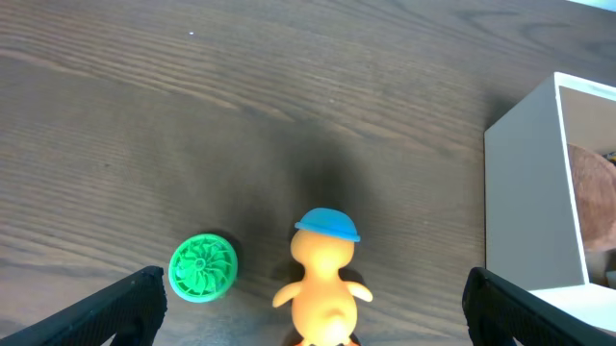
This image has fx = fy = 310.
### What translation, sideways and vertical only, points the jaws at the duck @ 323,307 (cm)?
1 right and 11 down

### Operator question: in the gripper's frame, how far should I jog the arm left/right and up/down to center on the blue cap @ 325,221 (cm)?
1 right and 7 down

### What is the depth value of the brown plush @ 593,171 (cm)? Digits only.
25

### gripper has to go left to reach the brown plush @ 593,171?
No

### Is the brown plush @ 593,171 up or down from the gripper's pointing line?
down

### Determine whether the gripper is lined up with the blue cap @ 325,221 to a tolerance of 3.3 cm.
No

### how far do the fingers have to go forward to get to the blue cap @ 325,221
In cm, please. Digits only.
14

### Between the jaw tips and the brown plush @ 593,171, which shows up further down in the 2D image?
The jaw tips

